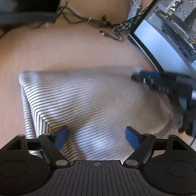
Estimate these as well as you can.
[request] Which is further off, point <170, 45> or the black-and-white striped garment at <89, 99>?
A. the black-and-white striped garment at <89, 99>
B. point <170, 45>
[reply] B
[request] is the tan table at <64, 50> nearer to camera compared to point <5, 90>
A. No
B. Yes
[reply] A
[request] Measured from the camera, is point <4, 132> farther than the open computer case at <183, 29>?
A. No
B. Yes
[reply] A
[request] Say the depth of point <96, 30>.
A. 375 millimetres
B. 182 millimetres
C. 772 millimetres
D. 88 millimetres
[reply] A
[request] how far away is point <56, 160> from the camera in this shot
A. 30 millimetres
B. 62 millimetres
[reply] B
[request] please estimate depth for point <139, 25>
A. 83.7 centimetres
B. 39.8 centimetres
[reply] B
